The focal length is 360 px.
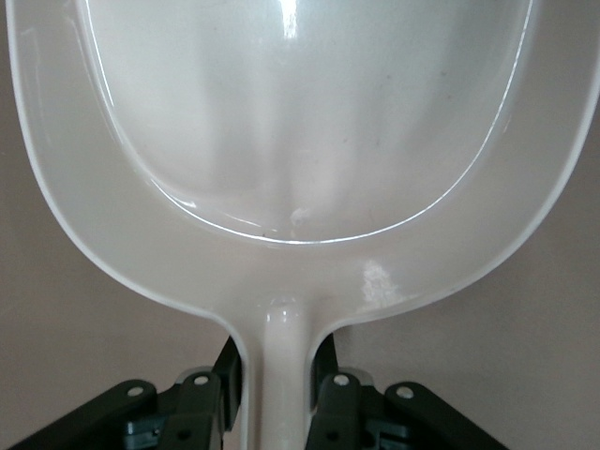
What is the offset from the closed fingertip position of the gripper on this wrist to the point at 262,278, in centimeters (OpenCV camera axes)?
(-0.9, -3.9, 0.4)

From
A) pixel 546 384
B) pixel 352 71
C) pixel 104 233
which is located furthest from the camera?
pixel 546 384

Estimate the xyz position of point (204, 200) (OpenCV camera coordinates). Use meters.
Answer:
(-0.051, -0.015, 0.190)

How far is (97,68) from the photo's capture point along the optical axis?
17.3 cm

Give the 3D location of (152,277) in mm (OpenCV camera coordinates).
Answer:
(-62, 20, 148)

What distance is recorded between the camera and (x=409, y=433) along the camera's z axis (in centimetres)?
10.2

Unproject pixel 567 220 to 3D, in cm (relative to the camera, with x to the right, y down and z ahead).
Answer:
(13.7, -0.4, 18.7)

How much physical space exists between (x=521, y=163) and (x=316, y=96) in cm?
9.7

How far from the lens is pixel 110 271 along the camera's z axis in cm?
14.1

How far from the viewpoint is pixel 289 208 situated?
0.623ft

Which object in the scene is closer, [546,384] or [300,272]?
[300,272]

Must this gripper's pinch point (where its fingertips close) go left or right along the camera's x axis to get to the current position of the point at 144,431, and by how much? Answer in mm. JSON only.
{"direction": "left", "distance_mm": 36}

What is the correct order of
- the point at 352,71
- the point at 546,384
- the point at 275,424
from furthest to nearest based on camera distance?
the point at 546,384, the point at 352,71, the point at 275,424

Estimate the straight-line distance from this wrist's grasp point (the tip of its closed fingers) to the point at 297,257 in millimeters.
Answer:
52

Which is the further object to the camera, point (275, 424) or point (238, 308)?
point (238, 308)

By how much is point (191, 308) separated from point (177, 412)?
52 mm

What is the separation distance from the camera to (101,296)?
9.17 inches

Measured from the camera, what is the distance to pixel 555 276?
19.5 centimetres

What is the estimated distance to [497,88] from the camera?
167 mm

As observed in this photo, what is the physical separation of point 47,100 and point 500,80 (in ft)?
0.652

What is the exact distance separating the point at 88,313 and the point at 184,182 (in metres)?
0.124

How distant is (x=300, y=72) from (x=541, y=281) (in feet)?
0.555

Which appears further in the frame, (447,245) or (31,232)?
(31,232)

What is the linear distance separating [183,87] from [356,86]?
0.086 metres

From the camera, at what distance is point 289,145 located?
0.184m

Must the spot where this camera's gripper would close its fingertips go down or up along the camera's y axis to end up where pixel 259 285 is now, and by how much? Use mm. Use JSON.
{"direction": "up", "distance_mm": 37}

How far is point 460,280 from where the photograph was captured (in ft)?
0.468
